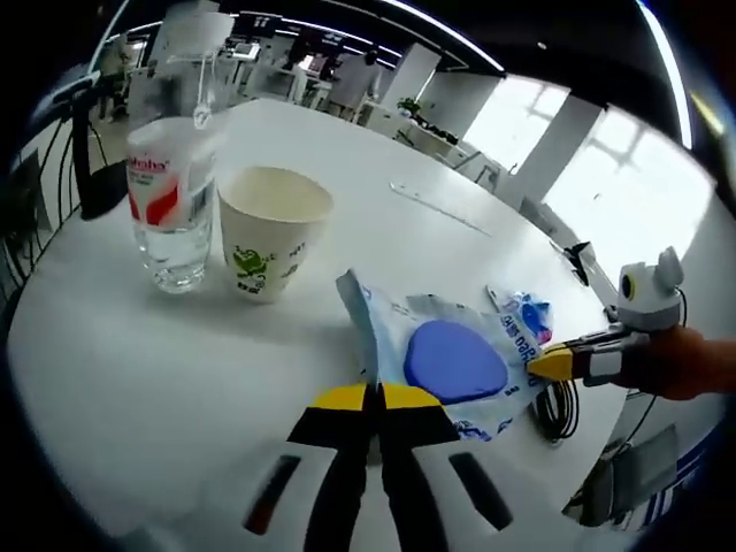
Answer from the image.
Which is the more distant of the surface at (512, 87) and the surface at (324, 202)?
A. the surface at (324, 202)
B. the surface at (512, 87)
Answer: B
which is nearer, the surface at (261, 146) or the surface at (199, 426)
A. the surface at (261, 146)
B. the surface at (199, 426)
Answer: B
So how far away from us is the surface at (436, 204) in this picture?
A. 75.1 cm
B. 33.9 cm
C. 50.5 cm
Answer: C
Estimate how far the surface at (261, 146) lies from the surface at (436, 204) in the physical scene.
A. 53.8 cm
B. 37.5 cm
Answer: B
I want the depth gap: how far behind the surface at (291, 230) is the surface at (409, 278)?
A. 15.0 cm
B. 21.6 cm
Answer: A
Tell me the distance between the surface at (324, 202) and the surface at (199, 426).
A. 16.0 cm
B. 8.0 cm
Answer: A
